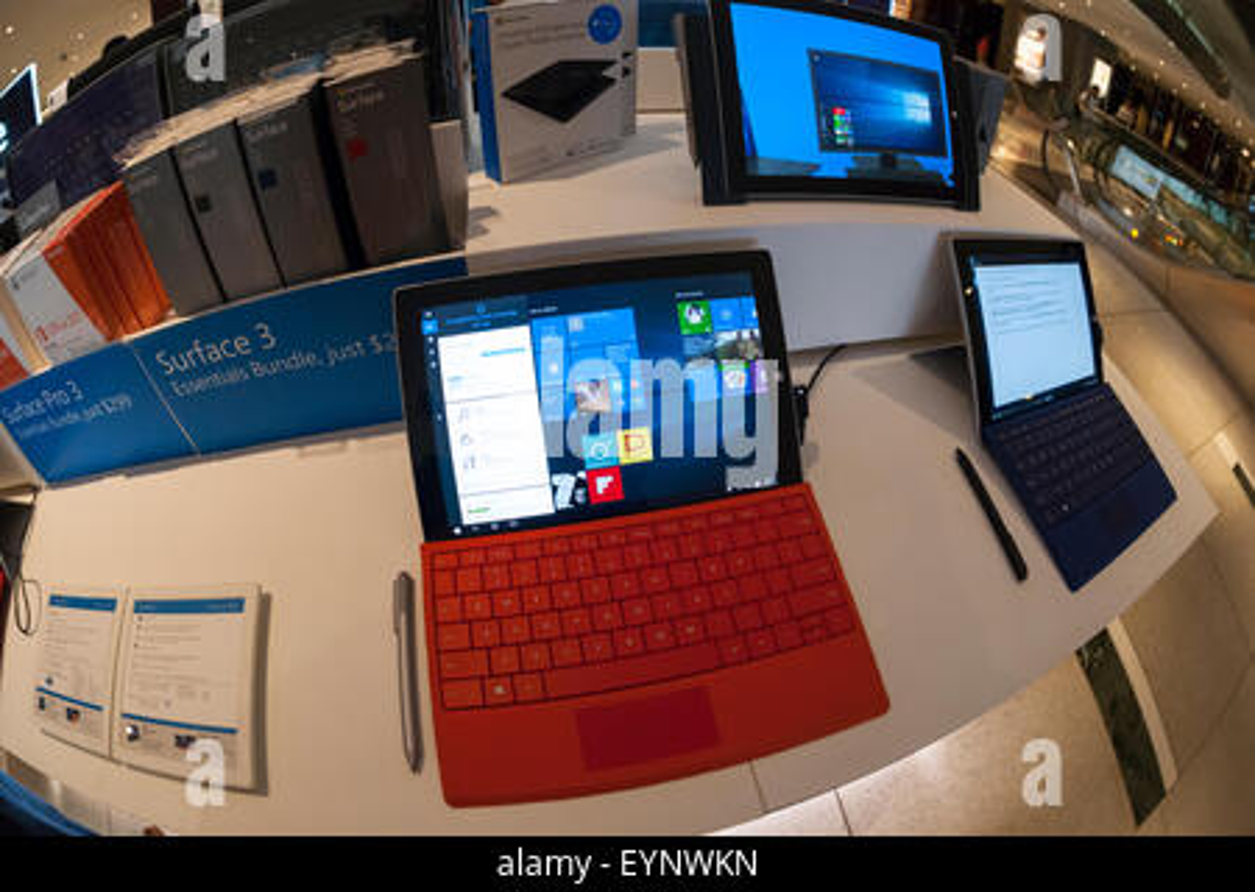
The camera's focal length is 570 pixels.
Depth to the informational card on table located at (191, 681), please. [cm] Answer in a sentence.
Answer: The informational card on table located at (191, 681) lies at roughly 36.2 cm from the camera.
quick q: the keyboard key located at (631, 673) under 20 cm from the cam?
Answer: nope
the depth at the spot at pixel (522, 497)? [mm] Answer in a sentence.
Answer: The z-distance from the camera to the spot at pixel (522, 497) is 396 mm.
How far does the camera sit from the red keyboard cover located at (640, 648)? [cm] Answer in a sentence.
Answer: Along the camera's viewing axis, the red keyboard cover located at (640, 648) is 35.6 cm out.
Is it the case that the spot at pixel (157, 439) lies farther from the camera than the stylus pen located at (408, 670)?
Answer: yep
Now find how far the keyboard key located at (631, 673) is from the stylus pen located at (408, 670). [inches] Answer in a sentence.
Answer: The stylus pen located at (408, 670) and the keyboard key located at (631, 673) are 5.5 in apart.
